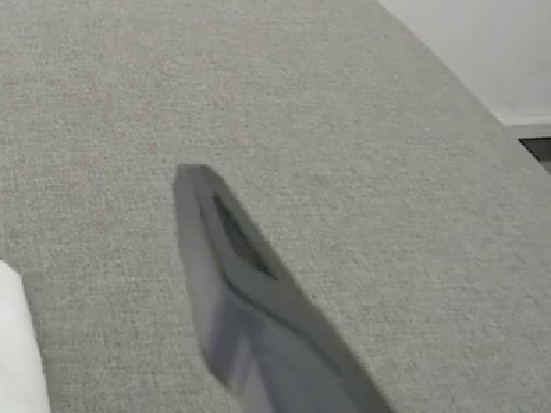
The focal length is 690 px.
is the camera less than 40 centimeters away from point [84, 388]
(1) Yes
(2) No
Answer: 1
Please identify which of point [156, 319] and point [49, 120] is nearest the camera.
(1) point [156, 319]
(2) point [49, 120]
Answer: 1
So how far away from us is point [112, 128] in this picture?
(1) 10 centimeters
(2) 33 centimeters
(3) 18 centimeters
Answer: 2
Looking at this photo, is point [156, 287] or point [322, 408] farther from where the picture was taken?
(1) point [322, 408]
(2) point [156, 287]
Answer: 2
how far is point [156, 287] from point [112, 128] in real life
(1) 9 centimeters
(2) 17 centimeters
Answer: 1
